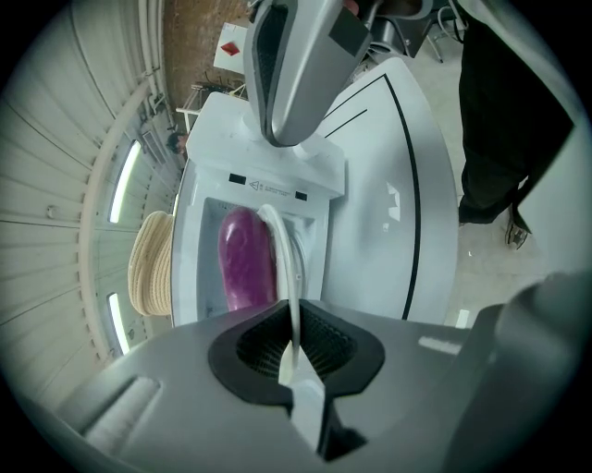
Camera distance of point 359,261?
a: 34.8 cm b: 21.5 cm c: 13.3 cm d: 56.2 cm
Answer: b
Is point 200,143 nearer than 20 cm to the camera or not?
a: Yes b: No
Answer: a
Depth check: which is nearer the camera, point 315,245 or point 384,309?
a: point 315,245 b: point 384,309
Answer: b
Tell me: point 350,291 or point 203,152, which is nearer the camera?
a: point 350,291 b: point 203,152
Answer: b
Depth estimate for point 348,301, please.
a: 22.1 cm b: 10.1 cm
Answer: a
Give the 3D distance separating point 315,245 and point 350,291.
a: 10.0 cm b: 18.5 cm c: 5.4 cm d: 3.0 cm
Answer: a
